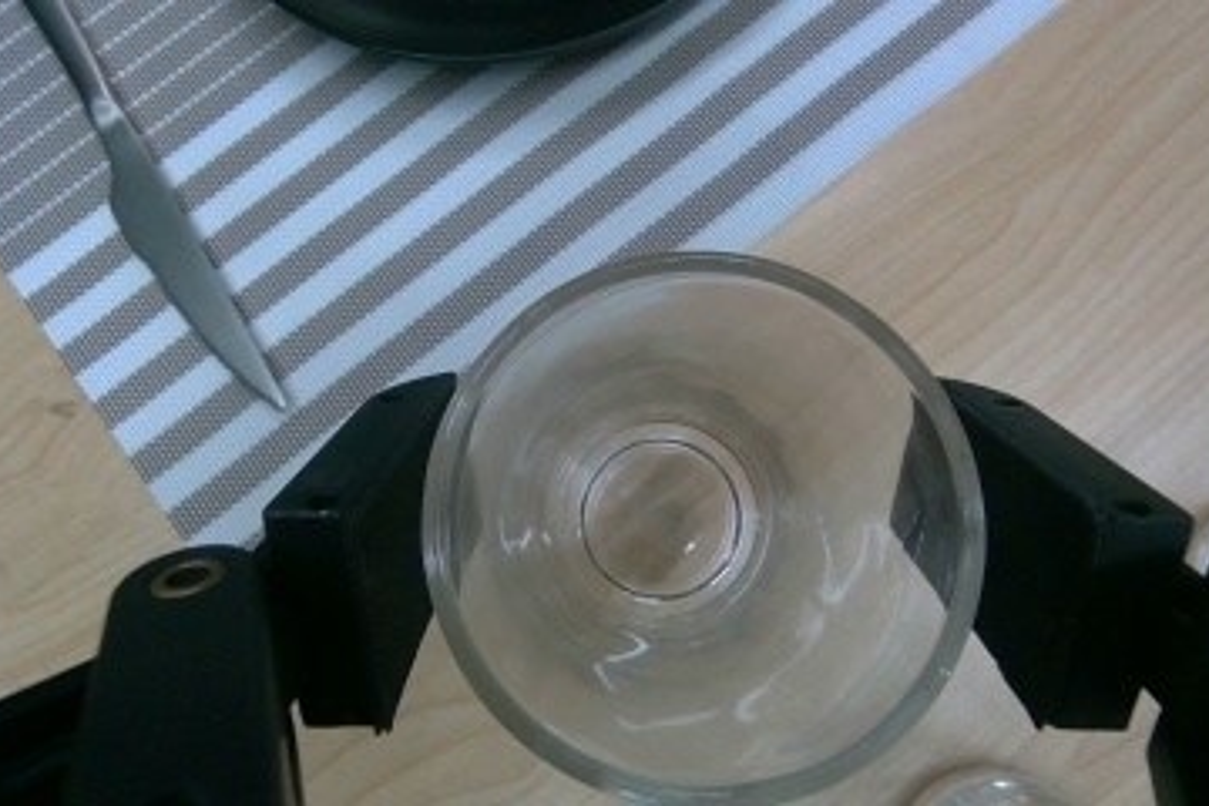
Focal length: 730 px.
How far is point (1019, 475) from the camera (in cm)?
8.2
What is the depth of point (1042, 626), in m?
0.079
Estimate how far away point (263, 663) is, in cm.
5.8
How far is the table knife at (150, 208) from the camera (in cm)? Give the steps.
True size: about 2.1 cm
Opposite edges: (118, 227), (173, 195)
Apparent size = sqrt((173 - 118)^2 + (227 - 195)^2) = 64 px
Distance = focal length * true size / apparent size = 730 * 2.1 / 64 = 24.0 cm
